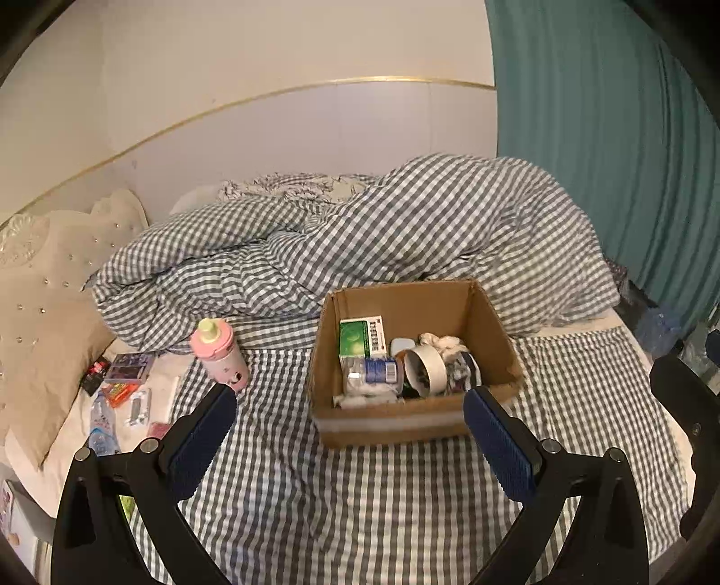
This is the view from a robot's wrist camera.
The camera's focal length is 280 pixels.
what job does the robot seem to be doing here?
sorting or packing items with a box

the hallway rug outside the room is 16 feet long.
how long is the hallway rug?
the hallway rug is 16 feet long.

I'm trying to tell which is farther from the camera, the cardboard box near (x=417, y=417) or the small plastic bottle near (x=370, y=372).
the small plastic bottle

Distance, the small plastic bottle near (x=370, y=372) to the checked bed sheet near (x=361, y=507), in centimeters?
20.5 centimetres

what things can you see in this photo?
a bed with checked bedding, an open cardboard box of odds and ends, a pink bottle, some small items on the left, a green curtain and two dark gripper jaws.

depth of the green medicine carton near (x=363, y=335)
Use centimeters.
46.6 centimetres

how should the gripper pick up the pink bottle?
grip it gently around the body

